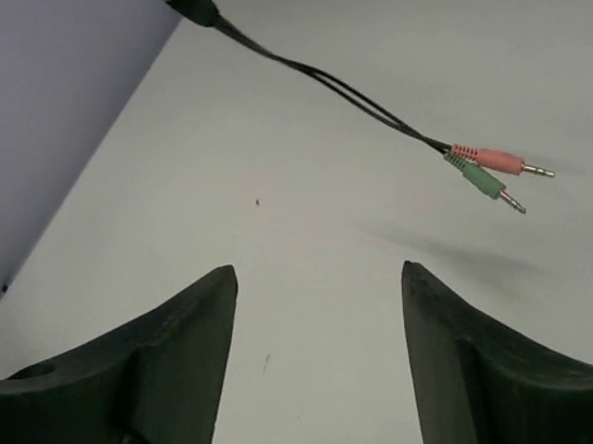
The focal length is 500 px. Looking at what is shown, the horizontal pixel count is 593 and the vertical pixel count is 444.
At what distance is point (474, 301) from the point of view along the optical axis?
29.5cm

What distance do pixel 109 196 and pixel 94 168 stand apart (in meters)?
0.08

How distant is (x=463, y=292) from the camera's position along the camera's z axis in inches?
11.89

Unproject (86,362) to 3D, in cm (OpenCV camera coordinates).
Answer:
(-3.3, 2.2, 8.2)

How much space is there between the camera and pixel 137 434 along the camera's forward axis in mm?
80

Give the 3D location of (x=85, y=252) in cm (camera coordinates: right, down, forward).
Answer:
(-23.7, 3.4, 58.5)

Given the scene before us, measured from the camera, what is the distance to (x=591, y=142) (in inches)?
11.46

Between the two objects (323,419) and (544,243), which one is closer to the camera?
(544,243)

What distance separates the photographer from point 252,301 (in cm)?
40.3

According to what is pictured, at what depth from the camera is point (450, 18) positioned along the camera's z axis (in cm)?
40.4

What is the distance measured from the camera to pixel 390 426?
294 millimetres

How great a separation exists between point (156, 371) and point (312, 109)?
0.40 metres

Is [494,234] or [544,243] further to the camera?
[494,234]

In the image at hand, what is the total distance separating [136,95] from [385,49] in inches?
15.33

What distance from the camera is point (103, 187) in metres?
0.63

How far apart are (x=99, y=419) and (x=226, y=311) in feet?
0.23

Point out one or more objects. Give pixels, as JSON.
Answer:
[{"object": "green plug", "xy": [485, 178]}]

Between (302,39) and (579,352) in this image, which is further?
(302,39)
